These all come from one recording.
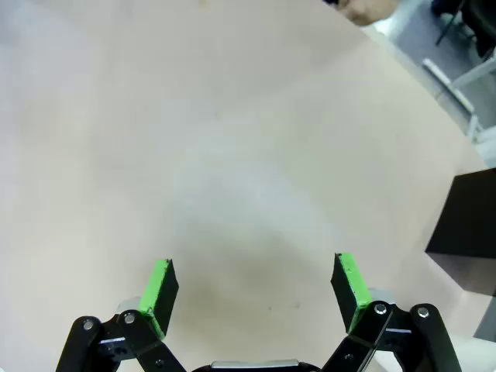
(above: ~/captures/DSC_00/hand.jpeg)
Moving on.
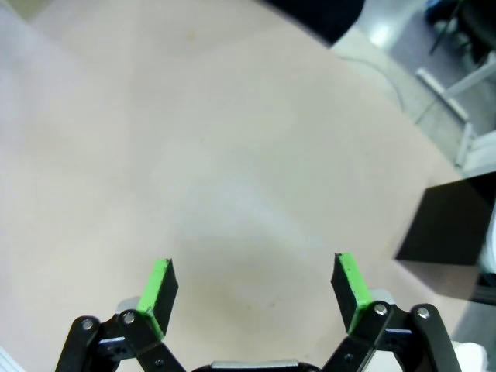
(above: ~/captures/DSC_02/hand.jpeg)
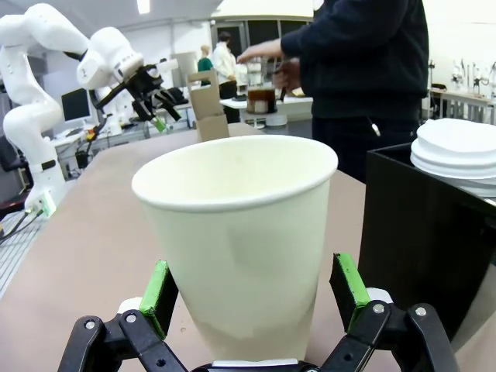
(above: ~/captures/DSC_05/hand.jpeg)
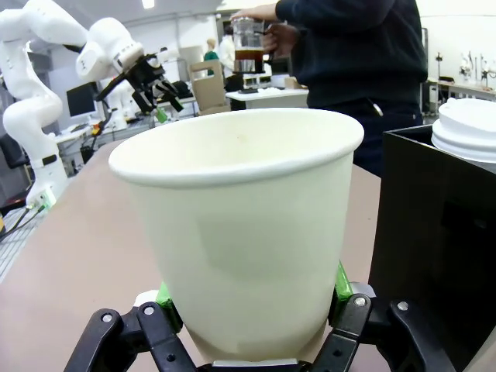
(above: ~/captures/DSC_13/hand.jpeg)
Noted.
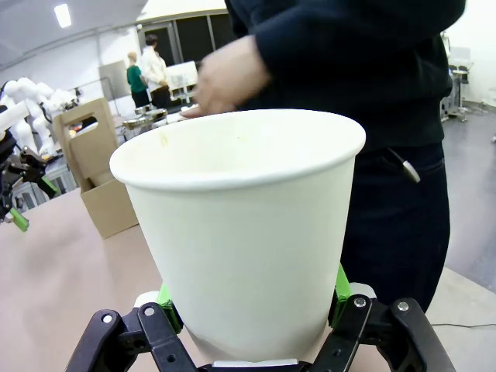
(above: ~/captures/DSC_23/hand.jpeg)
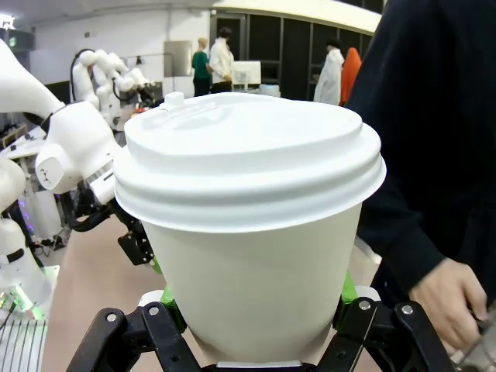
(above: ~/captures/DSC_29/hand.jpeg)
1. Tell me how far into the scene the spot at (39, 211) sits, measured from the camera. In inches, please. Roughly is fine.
73
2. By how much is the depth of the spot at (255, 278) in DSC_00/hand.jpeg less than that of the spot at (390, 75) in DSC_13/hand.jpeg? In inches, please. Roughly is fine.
9
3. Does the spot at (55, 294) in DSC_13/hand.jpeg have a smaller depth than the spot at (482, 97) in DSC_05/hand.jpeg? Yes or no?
Yes
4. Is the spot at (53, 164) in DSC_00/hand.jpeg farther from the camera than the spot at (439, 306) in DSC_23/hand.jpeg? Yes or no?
No
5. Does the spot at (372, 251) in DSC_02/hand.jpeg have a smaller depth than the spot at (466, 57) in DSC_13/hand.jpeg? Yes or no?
Yes
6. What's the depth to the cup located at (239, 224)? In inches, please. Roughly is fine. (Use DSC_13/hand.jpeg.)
3
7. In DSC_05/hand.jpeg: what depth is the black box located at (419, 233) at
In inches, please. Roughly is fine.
6
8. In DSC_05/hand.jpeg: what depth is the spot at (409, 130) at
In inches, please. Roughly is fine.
21
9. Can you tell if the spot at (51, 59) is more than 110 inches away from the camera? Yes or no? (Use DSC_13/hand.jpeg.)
Yes
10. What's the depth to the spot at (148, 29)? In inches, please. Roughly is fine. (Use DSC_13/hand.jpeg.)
195
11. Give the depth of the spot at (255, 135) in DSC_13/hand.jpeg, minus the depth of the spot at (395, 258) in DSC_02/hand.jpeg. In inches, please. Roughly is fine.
-7
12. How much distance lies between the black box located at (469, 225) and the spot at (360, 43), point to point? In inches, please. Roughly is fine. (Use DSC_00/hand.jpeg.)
9
